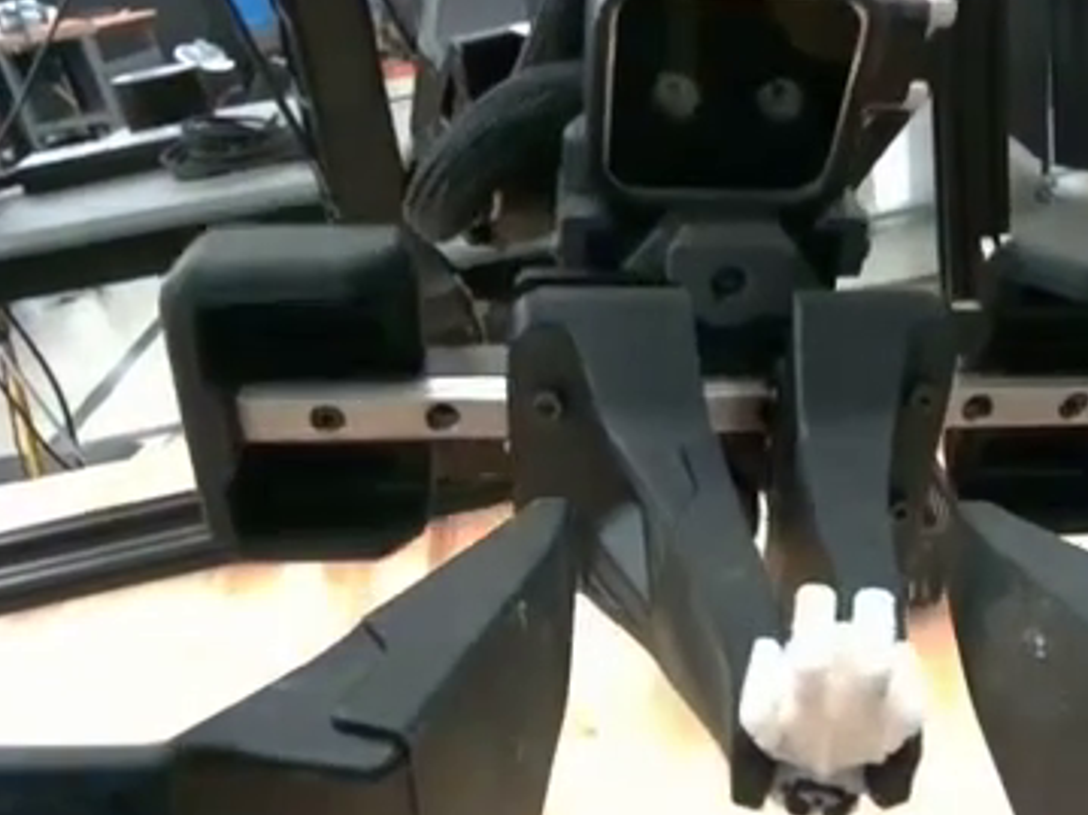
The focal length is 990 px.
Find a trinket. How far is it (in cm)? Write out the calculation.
Pixel: (828, 698)
Endpoints: (768, 641), (897, 751)
Span in pixels = √((897 - 768)² + (751 - 641)²) = 170 px
Real span ≈ 1.9 cm
Distance = focal length × real span / span in pixels = 990 × 1.9 / 170 = 11.1 cm
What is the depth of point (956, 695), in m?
0.42
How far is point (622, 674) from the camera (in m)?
0.46
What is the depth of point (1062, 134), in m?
3.36
